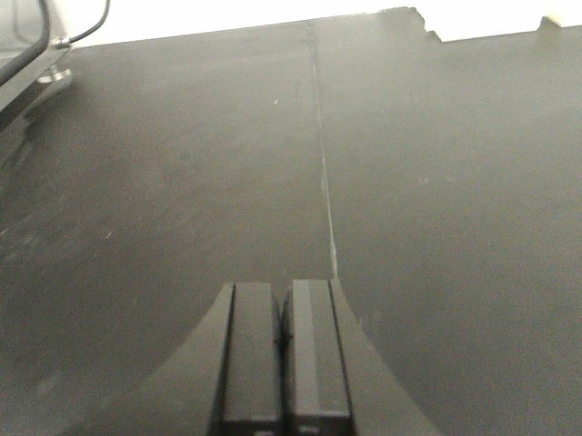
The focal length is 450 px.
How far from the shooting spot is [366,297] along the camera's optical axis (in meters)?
0.276

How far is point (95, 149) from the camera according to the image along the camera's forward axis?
19.31 inches

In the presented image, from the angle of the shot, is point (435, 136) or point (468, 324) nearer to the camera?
point (468, 324)

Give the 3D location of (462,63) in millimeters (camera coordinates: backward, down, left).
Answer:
(-545, -165, -218)

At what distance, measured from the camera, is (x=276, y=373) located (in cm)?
8.3

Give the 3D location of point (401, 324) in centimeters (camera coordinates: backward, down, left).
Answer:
(-25.7, 7.2, -6.8)

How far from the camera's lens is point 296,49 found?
2.195 feet

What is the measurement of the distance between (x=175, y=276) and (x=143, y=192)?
4.86 inches

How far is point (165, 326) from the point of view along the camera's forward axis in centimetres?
27.8

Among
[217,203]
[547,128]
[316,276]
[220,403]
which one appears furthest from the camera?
[547,128]

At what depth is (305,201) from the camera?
0.364 metres

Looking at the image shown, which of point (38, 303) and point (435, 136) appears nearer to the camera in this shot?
point (38, 303)

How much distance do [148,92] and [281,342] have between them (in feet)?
1.887

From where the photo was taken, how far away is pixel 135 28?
810 millimetres

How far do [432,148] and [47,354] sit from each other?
1.100 feet

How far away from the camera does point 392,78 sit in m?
0.536

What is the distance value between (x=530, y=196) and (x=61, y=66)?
2.195ft

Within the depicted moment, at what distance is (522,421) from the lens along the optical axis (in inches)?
8.18

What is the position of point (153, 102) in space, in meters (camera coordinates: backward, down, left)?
(-0.579, -0.126, 0.167)

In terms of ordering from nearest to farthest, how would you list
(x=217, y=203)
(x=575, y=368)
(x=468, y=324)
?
(x=575, y=368)
(x=468, y=324)
(x=217, y=203)

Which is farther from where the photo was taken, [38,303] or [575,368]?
[38,303]

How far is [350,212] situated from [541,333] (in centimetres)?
14.8

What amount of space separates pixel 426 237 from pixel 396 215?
3.1 cm
